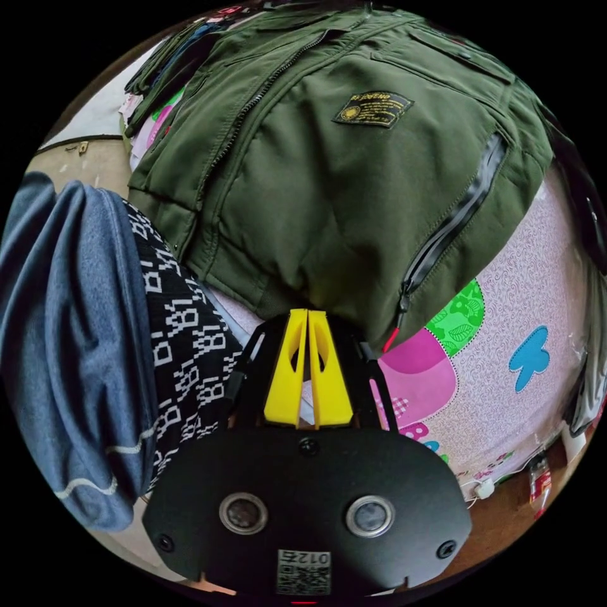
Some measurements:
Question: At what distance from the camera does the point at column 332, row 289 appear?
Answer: 17.1 centimeters

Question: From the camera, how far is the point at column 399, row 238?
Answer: 11.9 centimeters

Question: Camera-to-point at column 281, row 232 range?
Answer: 17.6 centimeters

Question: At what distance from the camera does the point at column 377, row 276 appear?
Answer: 13.7 centimeters

